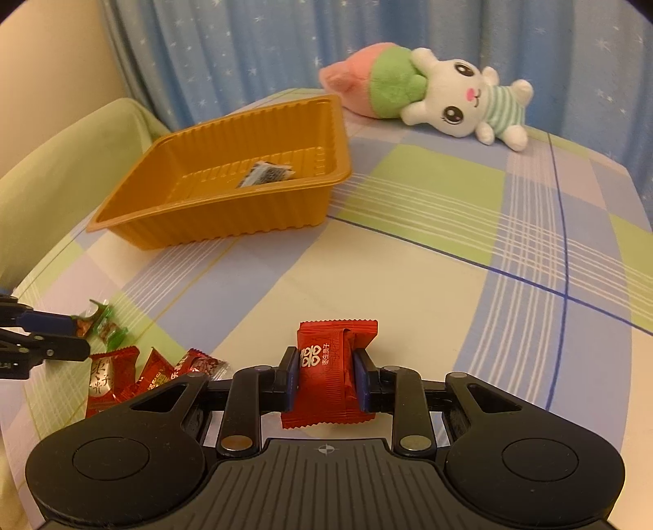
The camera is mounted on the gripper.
Estimate, in the real 3D scene, the distance from the spot at x=230, y=351 to the spot at x=364, y=246. In inches, please. Format: JSON
Answer: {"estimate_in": 5.4}
Between the spot at x=297, y=222 and the spot at x=412, y=200, how far is it in inches? Format: JSON
Answer: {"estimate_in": 4.6}
Where in the image do you see the plush rabbit, and how far from the camera (in inches)? Format: JSON
Answer: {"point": [449, 98], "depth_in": 13.2}
Find the blue starred curtain and give the pixel. Format: JSON
Answer: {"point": [286, 45]}
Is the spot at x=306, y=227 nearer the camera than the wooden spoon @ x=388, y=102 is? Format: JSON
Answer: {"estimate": null}
